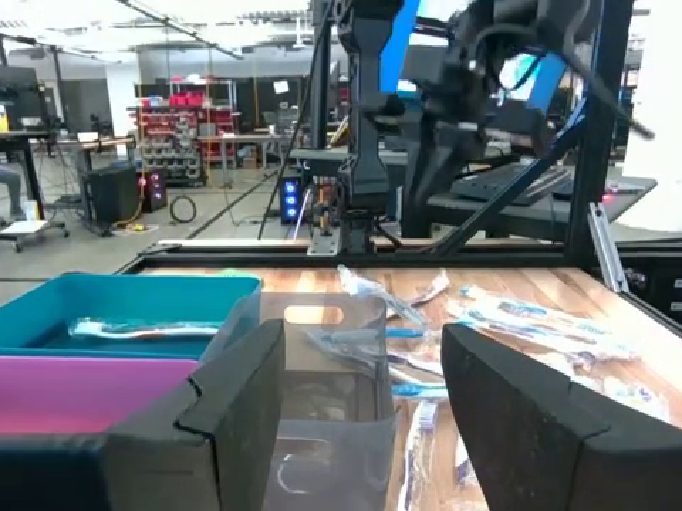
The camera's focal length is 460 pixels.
- At what distance from the camera does the spot at pixel [70, 399] appear?
a: 1.57 meters
b: 0.95 meters
c: 0.57 meters
d: 0.34 meters
- d
- Estimate the distance from the camera to the spot at pixel [188, 165].
a: 2.88 meters
b: 4.37 meters
- b
- Please report the distance between the lens and the spot at pixel [141, 132].
a: 8.86 meters
b: 4.27 meters
- b
- Straight-line distance, the spot at pixel [70, 399] to the spot at pixel [188, 165]?
a: 1.15 meters
b: 0.59 meters
c: 4.33 meters
d: 2.23 meters
- c
- distance camera the spot at pixel [149, 33]
a: 4.24 meters
b: 7.30 meters
- a
- Estimate the camera's range to the spot at pixel [202, 74].
a: 6.74 meters
b: 4.38 meters
- b
